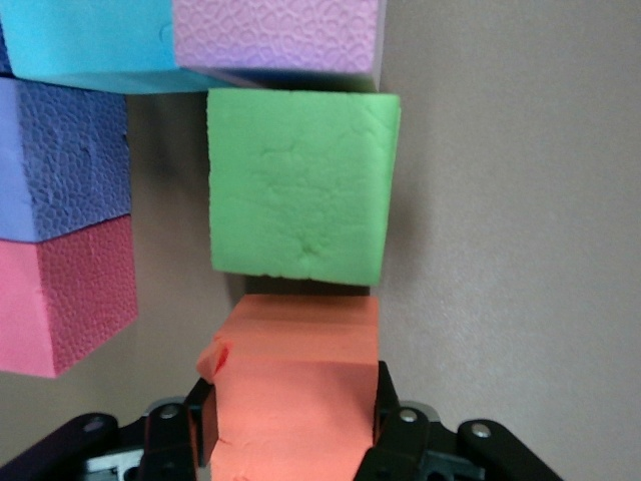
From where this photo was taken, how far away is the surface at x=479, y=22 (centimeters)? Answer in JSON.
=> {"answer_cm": 15.3}
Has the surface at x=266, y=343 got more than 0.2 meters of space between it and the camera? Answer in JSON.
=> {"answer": false}
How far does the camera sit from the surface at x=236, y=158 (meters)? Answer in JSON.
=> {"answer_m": 0.124}
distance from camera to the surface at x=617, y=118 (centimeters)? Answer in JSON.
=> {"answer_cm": 15.5}
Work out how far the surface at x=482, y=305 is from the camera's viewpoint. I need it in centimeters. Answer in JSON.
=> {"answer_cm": 18.6}
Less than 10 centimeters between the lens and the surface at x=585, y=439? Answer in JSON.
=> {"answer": false}
